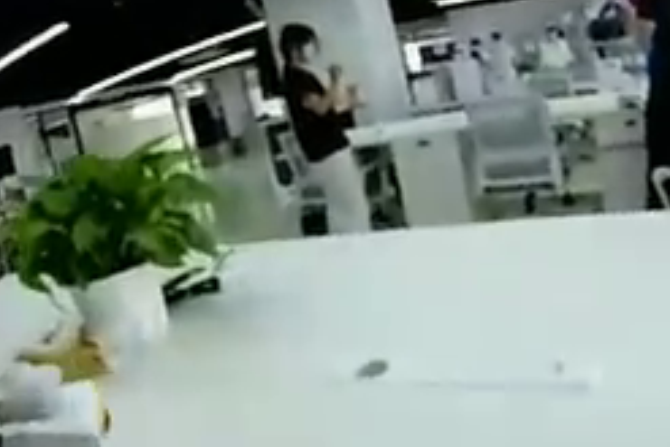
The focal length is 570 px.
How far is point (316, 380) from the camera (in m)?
0.662
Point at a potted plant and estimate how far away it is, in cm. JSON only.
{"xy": [109, 223], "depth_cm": 82.5}
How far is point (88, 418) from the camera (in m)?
0.335
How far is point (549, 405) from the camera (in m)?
0.491
